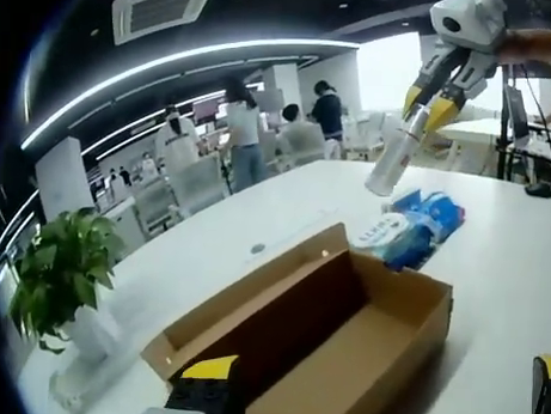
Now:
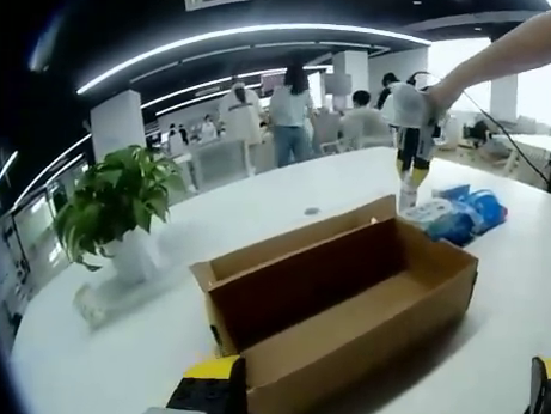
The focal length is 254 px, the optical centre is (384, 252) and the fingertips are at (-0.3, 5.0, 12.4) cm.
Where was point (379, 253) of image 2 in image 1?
[337, 291]
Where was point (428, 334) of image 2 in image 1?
[413, 377]
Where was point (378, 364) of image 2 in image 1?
out of view
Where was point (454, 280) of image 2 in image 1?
[432, 317]
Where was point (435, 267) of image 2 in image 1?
[404, 299]
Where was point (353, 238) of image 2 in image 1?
[308, 282]
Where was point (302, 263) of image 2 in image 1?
[260, 321]
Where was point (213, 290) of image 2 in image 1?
[172, 375]
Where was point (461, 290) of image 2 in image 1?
[440, 322]
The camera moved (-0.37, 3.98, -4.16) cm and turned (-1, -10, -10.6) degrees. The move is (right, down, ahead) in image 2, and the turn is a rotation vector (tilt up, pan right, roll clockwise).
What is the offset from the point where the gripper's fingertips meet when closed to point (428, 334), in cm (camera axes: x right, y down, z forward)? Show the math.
In image 1: (413, 377)
Lens distortion: too large to triangulate
Depth ≈ 28.1 cm
Right of the camera ≈ 5.1 cm
Down from the camera ≈ 9.5 cm
From the fingertips = (right, down, depth) − fingertips = (5.1, 9.5, 28.1) − (-0.3, 5.0, 12.4) = (5.4, 4.5, 15.7) cm
Between the fingers? no
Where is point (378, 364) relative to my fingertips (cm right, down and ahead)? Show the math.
In image 1: out of view, so can't triangulate
Depth ≈ 24.0 cm
Right of the camera ≈ -0.7 cm
Down from the camera ≈ 11.4 cm
From the fingertips = (right, down, depth) − fingertips = (-0.7, 11.4, 24.0) − (-0.3, 5.0, 12.4) = (-0.4, 6.4, 11.6) cm
Between the fingers? no
